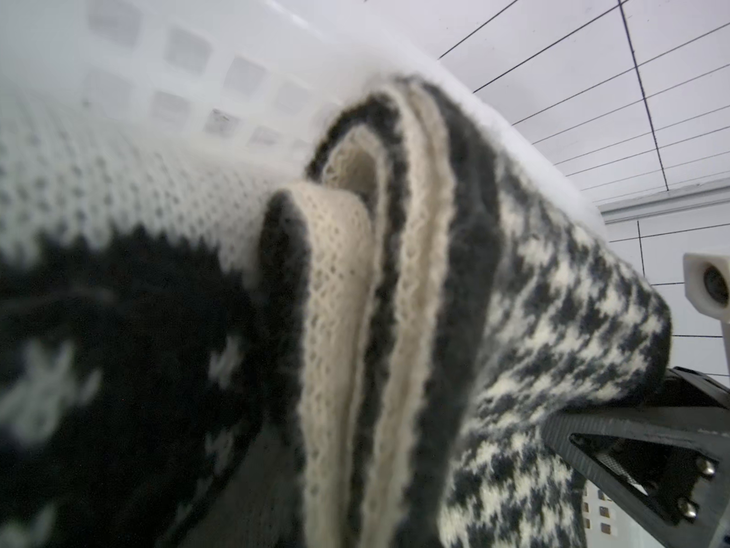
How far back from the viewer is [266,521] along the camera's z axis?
0.185 feet

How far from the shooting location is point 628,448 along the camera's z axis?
0.154 m

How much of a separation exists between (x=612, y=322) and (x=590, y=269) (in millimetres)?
33

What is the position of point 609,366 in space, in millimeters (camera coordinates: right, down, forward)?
(94, 34, 127)

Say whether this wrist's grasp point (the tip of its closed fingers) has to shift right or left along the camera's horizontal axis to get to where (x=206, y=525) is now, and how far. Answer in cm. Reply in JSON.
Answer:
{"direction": "left", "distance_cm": 2.3}

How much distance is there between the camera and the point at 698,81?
295 millimetres

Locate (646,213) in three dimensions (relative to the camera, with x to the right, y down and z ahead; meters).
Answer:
(0.462, -0.094, 0.542)

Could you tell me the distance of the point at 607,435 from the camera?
15.3 centimetres

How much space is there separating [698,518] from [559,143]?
0.367 metres

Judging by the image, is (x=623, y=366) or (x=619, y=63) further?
(x=619, y=63)

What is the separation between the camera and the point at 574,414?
15.3 centimetres

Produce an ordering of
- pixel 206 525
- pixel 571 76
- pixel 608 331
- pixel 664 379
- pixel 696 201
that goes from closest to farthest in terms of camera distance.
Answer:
pixel 206 525 < pixel 608 331 < pixel 664 379 < pixel 571 76 < pixel 696 201

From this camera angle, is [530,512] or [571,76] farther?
[571,76]

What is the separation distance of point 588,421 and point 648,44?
277 mm

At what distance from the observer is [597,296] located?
10.5 cm

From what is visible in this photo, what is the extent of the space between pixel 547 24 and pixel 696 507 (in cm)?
27.2

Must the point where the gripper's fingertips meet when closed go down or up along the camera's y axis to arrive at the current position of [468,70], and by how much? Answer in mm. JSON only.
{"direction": "up", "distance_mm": 212}

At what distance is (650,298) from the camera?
14.1cm

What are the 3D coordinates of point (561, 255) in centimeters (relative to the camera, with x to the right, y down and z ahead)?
(4.9, -0.4, 8.1)

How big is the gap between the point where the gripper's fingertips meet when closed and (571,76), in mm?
338

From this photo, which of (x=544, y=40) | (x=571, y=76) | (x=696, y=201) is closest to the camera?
(x=544, y=40)

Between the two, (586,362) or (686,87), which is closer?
(586,362)

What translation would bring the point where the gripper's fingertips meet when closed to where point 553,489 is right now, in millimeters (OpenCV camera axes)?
(93, 43, 53)

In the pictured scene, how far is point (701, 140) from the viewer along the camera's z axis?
0.383 metres

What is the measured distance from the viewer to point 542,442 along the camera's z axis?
154 millimetres

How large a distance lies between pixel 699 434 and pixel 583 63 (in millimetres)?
265

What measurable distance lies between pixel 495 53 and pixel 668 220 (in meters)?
0.486
